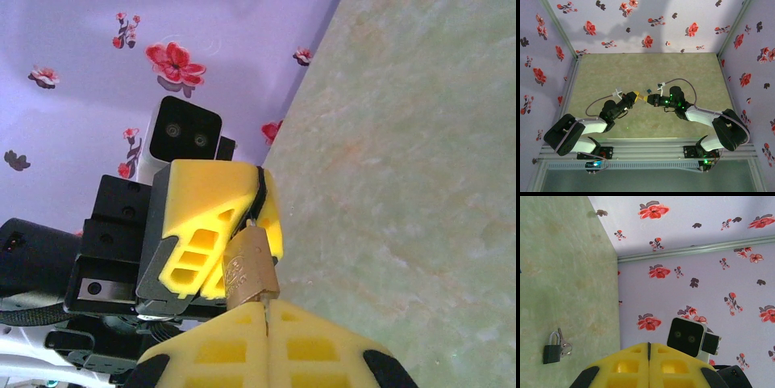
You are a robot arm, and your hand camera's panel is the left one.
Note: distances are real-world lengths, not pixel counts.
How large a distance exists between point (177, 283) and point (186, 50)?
59.0 centimetres

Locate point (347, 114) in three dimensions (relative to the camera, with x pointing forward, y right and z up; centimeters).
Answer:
(42.6, 11.9, 10.9)

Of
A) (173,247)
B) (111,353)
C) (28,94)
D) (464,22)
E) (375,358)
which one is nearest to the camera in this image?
(375,358)

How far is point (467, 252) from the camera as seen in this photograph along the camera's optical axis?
0.733ft

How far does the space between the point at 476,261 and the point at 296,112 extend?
0.422 meters

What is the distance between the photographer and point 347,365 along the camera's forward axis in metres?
0.060

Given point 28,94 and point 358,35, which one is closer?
point 358,35

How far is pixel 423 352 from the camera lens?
0.224m

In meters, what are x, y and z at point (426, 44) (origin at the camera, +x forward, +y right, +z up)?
(0.341, 0.182, 0.164)

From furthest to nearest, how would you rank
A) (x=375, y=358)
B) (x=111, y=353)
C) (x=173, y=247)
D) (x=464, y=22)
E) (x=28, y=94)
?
(x=28, y=94)
(x=464, y=22)
(x=111, y=353)
(x=173, y=247)
(x=375, y=358)

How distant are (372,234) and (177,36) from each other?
20.78 inches

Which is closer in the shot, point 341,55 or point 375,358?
point 375,358

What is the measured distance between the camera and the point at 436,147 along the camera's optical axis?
280 millimetres

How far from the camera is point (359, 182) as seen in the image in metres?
0.353

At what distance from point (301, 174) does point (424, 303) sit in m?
0.269

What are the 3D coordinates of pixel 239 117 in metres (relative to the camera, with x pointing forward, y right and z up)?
(0.680, -0.046, 0.168)

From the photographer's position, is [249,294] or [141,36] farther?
[141,36]

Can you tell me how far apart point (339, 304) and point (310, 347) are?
262 millimetres

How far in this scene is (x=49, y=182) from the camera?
0.597m

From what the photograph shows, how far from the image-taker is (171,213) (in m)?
0.116

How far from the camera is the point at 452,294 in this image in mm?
222

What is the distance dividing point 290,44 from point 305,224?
446mm

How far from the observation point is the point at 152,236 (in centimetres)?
12.9
